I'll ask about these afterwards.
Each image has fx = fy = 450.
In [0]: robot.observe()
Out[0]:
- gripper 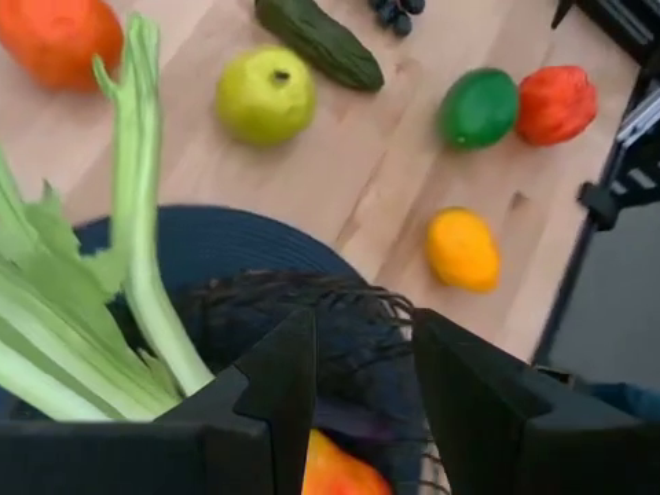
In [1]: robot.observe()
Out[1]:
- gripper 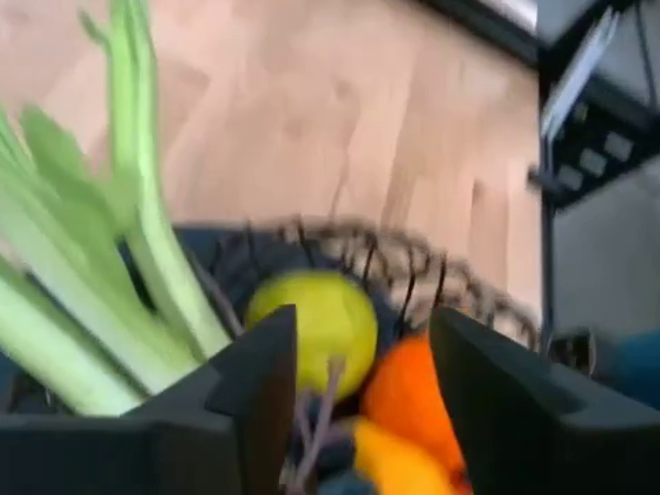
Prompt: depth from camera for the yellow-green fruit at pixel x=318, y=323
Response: Around 0.224 metres

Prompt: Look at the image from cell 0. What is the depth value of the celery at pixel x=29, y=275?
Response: Around 0.154 metres

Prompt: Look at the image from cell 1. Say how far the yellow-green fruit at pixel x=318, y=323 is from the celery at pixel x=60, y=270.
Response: Around 0.122 metres

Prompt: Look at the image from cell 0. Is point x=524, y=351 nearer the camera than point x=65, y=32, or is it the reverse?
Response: Point x=65, y=32

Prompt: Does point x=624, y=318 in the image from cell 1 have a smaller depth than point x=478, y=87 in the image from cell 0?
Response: No

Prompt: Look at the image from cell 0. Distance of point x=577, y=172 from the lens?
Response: Around 0.489 metres

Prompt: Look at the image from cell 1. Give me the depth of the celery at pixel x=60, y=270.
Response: Around 0.134 metres

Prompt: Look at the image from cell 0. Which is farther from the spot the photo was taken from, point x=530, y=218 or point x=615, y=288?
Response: Point x=615, y=288

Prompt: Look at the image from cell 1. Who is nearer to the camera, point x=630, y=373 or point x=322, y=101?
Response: Point x=630, y=373

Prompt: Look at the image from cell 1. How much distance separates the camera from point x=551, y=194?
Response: Around 0.516 metres

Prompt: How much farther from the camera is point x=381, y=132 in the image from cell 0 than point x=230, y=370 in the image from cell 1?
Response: 0.336 metres

